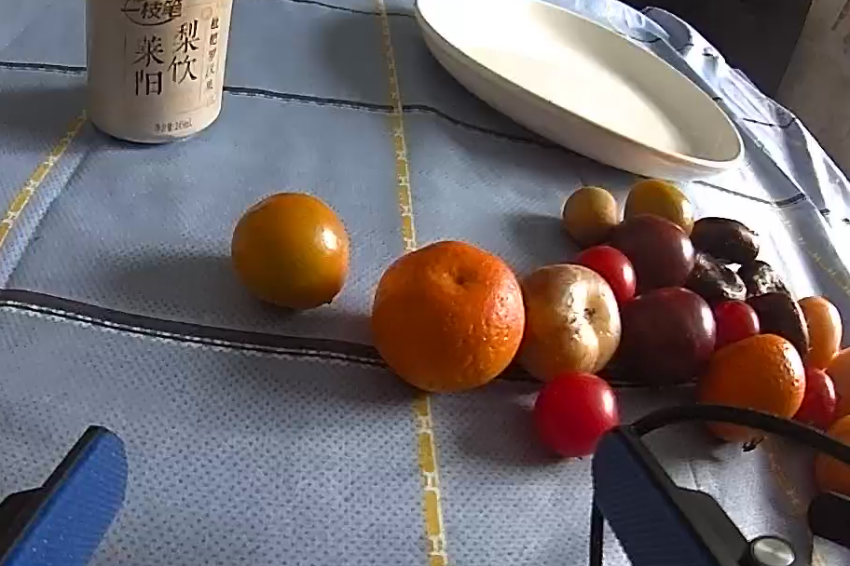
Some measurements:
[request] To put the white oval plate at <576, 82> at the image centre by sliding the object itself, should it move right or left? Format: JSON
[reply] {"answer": "left"}
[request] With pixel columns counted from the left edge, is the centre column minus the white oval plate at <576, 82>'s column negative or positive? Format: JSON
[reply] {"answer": "negative"}
